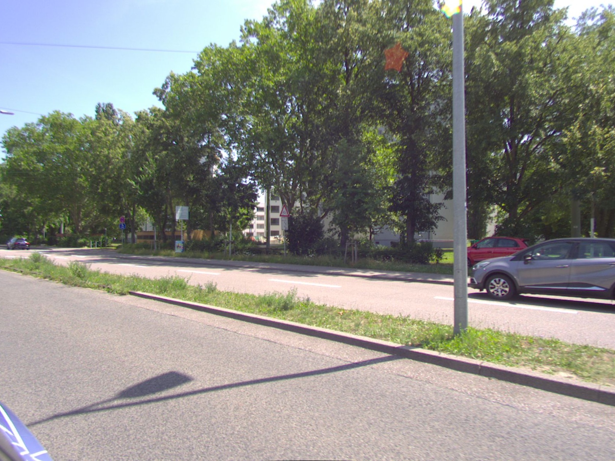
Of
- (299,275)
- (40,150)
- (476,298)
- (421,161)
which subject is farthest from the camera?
(40,150)

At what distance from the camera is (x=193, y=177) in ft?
127

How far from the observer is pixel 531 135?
1691cm

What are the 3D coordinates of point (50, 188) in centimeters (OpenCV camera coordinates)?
(-3532, -555, 5313)

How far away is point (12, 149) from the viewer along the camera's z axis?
55.3 m

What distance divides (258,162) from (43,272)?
1629 centimetres

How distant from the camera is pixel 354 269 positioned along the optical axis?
16.8 m

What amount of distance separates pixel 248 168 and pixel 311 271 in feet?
46.7

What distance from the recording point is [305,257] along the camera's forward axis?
2175cm

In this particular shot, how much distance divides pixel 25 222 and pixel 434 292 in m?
82.2

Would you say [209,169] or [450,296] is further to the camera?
[209,169]

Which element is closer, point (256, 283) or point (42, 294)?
point (42, 294)

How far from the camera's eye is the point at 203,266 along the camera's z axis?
19695mm

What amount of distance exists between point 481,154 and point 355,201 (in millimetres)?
6248

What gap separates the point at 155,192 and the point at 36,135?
38.8m

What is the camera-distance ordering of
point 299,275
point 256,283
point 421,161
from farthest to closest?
point 421,161, point 299,275, point 256,283

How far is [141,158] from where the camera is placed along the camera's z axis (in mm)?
35931

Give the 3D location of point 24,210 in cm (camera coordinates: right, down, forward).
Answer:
(-4770, -330, 6541)

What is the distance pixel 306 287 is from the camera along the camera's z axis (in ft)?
35.5

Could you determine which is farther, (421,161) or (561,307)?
(421,161)

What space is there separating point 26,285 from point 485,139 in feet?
57.6

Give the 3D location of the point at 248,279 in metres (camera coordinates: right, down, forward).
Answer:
(-2.01, 1.62, 13.11)

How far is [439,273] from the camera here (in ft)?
49.3
